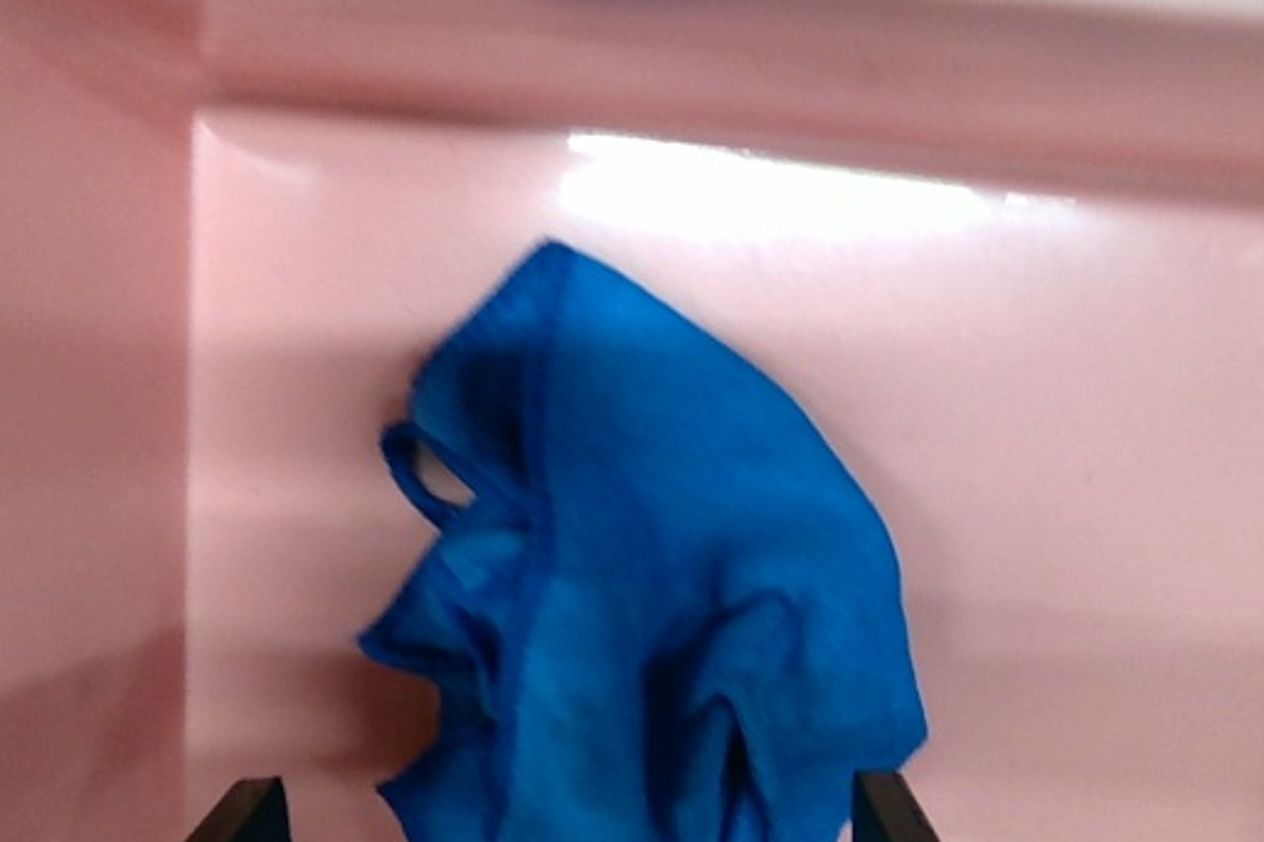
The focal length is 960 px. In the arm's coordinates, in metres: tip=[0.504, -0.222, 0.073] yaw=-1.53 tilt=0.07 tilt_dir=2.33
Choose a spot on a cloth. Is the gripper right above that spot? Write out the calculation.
Cloth: at (654, 624)
Going straight down, the gripper lands at: (588, 711)
Error right in the picture: about 0.014 m
Error up in the picture: about 0.013 m
Picture right, in the arm's axes = (cos(yaw), sin(yaw)) = (cos(-1.53), sin(-1.53)) = (0.041, -0.999)
Picture up, in the arm's axes = (-sin(yaw), cos(yaw)) = (0.999, 0.041)
Move = error right * picture right + error up * picture up = 0.014 * (0.041, -0.999) + 0.013 * (0.999, 0.041) = (0.014, -0.013) m
Goal = tip + move = (0.504, -0.222) + (0.014, -0.013) = (0.518, -0.235) m
Length of the move = sqrt(0.014^2 + (-0.013)^2) = 0.019 m
Lined up (within 0.02 m)? 0.019 < 0.02, so yes
